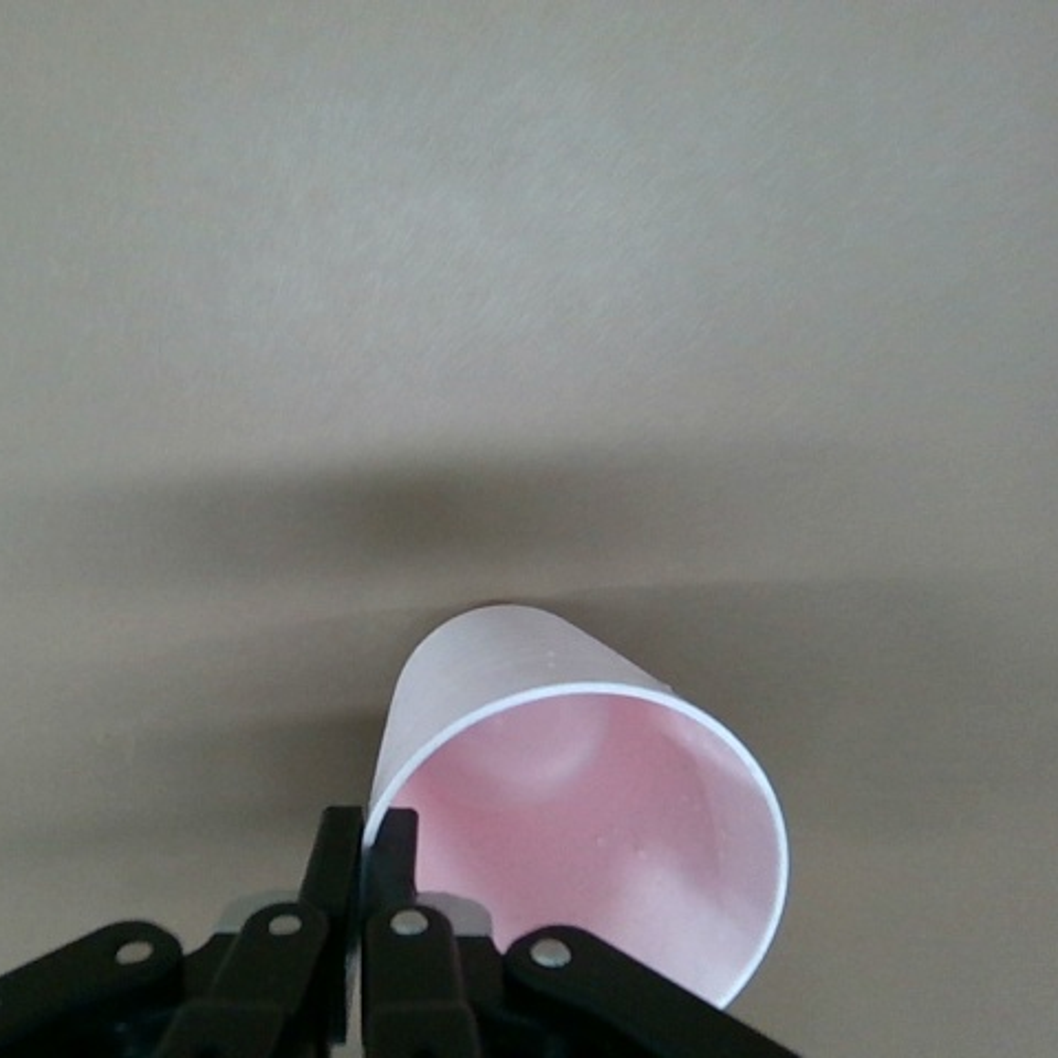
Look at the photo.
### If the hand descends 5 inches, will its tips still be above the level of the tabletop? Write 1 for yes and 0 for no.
0

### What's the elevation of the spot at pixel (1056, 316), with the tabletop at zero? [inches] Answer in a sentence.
Its height is 0.0 inches.

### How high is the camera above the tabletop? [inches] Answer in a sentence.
It's 9.1 inches up.

